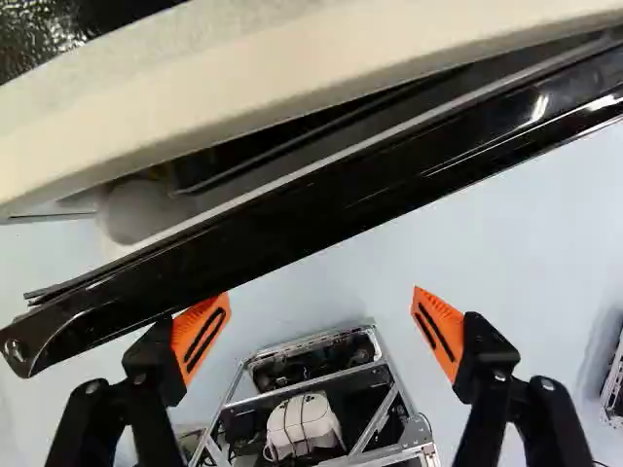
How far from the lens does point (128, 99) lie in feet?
0.334

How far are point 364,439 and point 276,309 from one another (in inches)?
22.61

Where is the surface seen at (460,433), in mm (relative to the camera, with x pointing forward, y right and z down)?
(1052, 651, 891)

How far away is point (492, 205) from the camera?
0.920 meters

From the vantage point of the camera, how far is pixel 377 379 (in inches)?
26.02

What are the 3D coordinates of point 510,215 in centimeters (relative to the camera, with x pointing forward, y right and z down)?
(92.7, 76.4, -10.5)

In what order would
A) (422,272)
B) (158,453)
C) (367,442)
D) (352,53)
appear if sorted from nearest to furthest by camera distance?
1. (158,453)
2. (352,53)
3. (367,442)
4. (422,272)

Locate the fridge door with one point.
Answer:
[292,213]

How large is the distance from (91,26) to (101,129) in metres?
0.049

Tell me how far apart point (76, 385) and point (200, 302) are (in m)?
1.469

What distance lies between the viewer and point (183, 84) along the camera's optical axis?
0.331ft

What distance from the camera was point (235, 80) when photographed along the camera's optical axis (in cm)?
10.1

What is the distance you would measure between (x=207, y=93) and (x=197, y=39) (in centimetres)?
2.3

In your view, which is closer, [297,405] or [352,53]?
[352,53]

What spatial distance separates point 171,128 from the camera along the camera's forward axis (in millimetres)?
104

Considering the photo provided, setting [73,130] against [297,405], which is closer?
[73,130]

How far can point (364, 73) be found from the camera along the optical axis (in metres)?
0.101

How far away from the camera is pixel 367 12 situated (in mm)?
96
